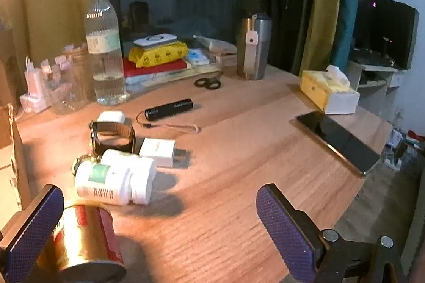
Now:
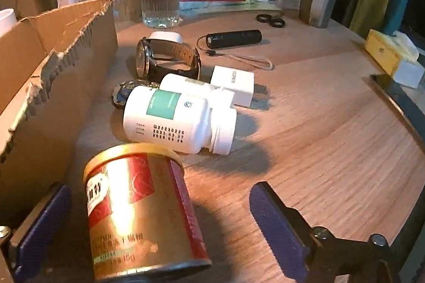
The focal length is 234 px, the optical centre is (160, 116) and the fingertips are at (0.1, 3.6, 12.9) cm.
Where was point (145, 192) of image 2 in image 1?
[82, 224]
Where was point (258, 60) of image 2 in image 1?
[186, 126]
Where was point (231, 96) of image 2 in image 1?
[150, 163]
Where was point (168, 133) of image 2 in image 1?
[103, 192]
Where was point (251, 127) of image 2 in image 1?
[171, 182]
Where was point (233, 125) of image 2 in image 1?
[145, 184]
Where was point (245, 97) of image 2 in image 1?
[166, 160]
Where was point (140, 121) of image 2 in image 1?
[85, 185]
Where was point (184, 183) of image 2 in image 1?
[110, 222]
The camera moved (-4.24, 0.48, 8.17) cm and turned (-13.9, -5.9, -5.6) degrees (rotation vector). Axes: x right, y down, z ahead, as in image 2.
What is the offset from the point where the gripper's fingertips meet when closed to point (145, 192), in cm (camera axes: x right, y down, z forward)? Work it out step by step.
Same point in image 1: (82, 224)
Lens distortion: too large to triangulate
Depth by eye ≈ 9.3 cm
Right of the camera = (x − centre x) × depth / focal length = (145 − 160) × 9.3 / 234 = -0.6 cm
Down from the camera = (y − centre y) × depth / focal length = (192 − 116) × 9.3 / 234 = 3.0 cm
From the fingertips = (right, down, depth) − fingertips = (-0.6, 3.0, 9.3) − (0.1, 3.6, 12.9) = (-0.7, -0.6, -3.6) cm
Between the fingers? maybe
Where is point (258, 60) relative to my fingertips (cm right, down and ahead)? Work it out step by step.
Same point in image 1: (186, 126)
Lens distortion: too large to triangulate
Depth by eye ≈ 27.7 cm
Right of the camera ≈ 12.7 cm
Down from the camera ≈ -7.2 cm
From the fingertips = (right, down, depth) − fingertips = (12.7, -7.2, 27.7) − (0.1, 3.6, 12.9) = (12.6, -10.8, 14.8) cm
Between the fingers? no
